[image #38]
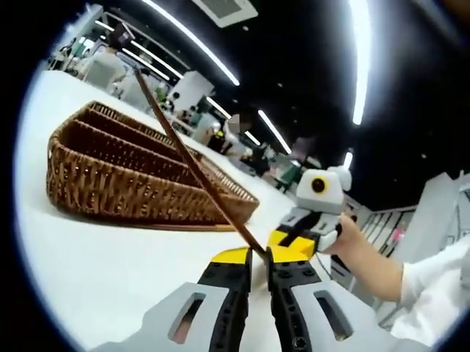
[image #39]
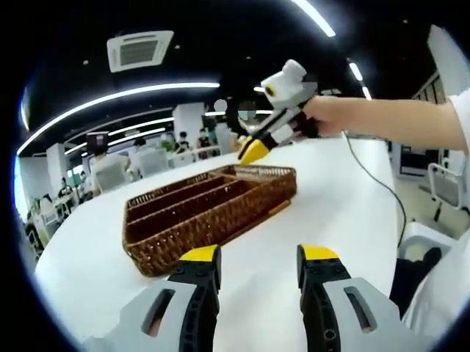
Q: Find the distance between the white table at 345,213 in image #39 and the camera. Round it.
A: 22 centimetres.
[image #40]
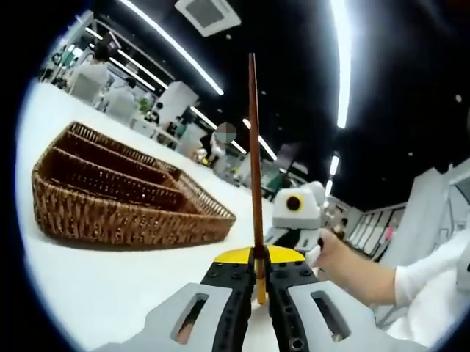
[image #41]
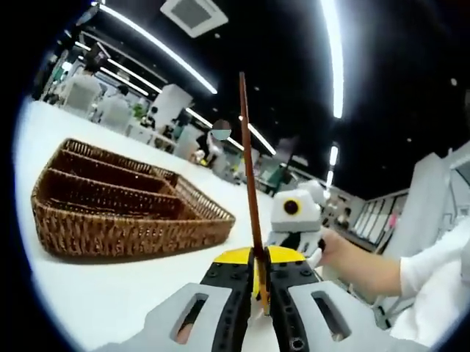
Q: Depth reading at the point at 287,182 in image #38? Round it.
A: 182 centimetres.
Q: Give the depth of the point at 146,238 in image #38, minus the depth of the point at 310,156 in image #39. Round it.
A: -60 centimetres.
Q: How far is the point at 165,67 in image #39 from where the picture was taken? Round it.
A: 194 centimetres.
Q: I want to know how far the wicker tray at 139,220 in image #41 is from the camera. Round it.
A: 13 centimetres.
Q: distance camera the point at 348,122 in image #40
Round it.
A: 231 centimetres.
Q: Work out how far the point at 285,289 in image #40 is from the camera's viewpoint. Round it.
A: 6 centimetres.
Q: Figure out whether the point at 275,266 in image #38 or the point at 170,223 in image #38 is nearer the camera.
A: The point at 275,266 in image #38.
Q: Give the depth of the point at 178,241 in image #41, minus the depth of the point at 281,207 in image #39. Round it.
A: -9 centimetres.
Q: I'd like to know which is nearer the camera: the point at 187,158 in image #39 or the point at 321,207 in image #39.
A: The point at 321,207 in image #39.
